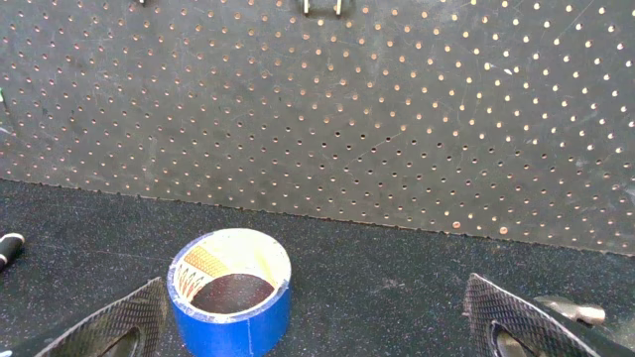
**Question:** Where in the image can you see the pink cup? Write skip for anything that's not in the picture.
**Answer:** skip

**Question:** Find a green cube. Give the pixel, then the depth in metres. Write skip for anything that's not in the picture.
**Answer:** skip

**Question:** Of the tape roll and point 45,50, which lies nearer to the camera? Write skip for anything that's not in the picture.
**Answer:** the tape roll

